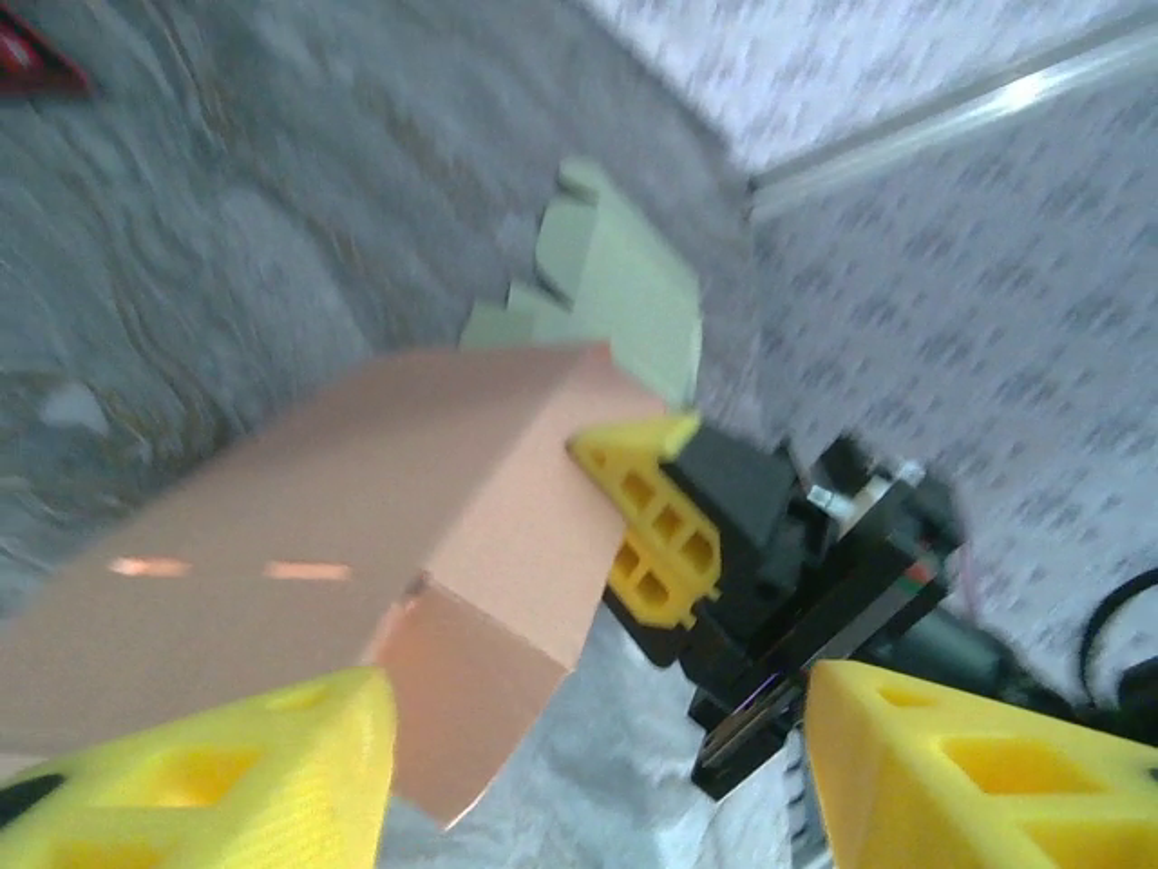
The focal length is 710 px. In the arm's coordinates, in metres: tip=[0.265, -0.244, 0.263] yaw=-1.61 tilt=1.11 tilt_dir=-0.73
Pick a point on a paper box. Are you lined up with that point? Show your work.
Paper box: at (411, 525)
Where the gripper would land if lowered vertically: (27, 678)
Offset right in the picture ≈ 0.027 m
Offset up in the picture ≈ 0.036 m
Picture right, in the arm's axes = (cos(yaw), sin(yaw)) = (cos(-1.61), sin(-1.61)) = (-0.039, -0.999)
Picture up, in the arm's axes = (-sin(yaw), cos(yaw)) = (0.999, -0.039)
Move = offset right · picture right + offset up · picture up = 0.027 · (-0.039, -0.999) + 0.036 · (0.999, -0.039) = (0.035, -0.028) m
New position = tip + move = (0.265, -0.244) + (0.035, -0.028) = (0.300, -0.272) m
Distance to move = √(0.035² + (-0.028)²) = 0.045 m
Lined up (within 0.02 m)? 0.045 ≥ 0.02, so no
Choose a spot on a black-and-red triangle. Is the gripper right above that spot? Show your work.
Black-and-red triangle: at (33, 67)
Where the gripper would land if lowered vertically: (27, 678)
Offset right in the picture ≈ -0.045 m
Offset up in the picture ≈ 0.221 m
Picture right, in the arm's axes = (cos(yaw), sin(yaw)) = (cos(-1.61), sin(-1.61)) = (-0.039, -0.999)
Picture up, in the arm's axes = (-sin(yaw), cos(yaw)) = (0.999, -0.039)
Move = offset right · picture right + offset up · picture up = -0.045 · (-0.039, -0.999) + 0.221 · (0.999, -0.039) = (0.223, 0.036) m
New position = tip + move = (0.265, -0.244) + (0.223, 0.036) = (0.488, -0.208) m
Distance to move = √(0.223² + 0.036²) = 0.226 m
Lined up (within 0.02 m)? 0.226 ≥ 0.02, so no
